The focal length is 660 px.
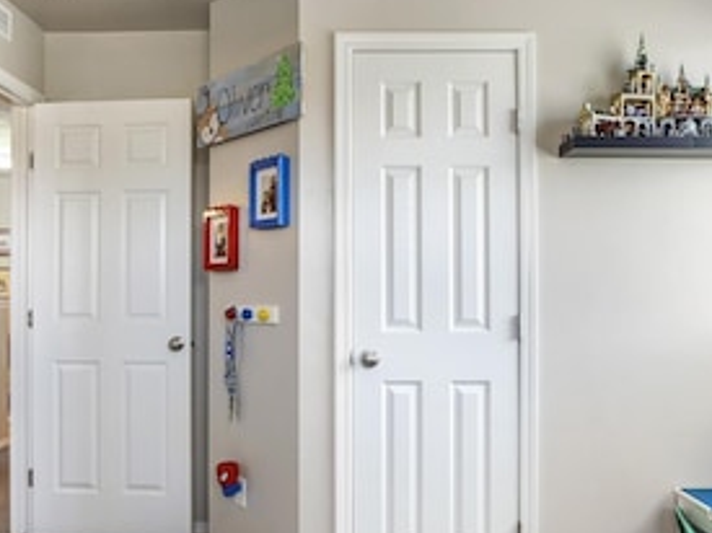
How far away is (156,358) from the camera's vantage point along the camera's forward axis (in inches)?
124

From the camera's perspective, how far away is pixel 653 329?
8.23ft

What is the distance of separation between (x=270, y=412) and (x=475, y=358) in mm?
855

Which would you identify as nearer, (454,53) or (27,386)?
(454,53)

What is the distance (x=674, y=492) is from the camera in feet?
8.10

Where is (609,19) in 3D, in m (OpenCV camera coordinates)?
(0.97, -0.94, 2.55)

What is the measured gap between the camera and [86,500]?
3.14 m

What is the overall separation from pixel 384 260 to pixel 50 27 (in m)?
2.15

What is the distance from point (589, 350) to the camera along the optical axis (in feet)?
8.23

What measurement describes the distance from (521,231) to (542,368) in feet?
1.73

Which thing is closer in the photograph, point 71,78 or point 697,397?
point 697,397

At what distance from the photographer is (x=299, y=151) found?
8.44 ft

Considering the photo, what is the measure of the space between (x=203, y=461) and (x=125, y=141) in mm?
1607

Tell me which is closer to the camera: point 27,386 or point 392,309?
point 392,309

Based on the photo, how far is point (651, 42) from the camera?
255 centimetres

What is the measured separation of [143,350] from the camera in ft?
10.3

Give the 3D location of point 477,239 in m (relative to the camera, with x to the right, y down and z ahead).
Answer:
(0.46, -0.10, 2.52)

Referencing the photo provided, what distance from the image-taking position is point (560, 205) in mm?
2523

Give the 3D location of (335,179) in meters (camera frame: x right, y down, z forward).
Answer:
(-0.08, -0.33, 2.53)

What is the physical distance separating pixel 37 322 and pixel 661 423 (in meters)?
2.81

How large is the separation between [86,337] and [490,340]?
1941mm
